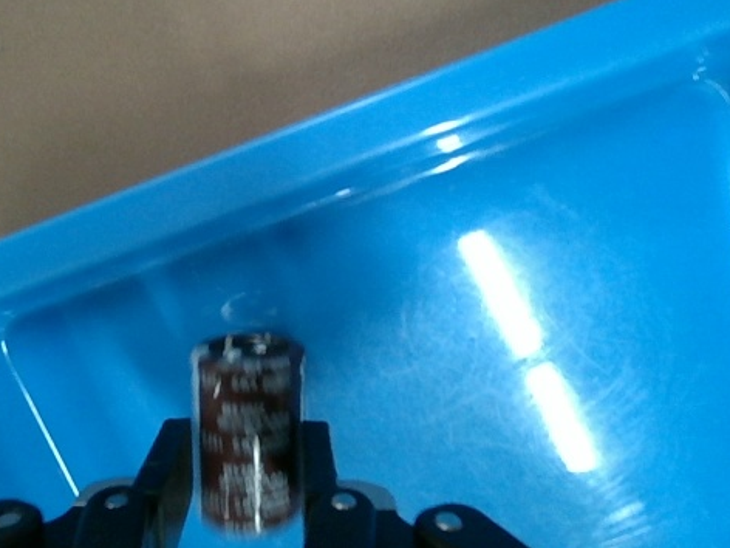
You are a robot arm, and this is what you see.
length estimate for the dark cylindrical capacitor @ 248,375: 4.5 cm
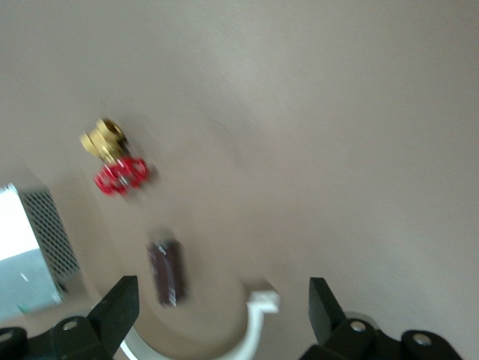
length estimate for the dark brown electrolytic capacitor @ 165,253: 6.8 cm
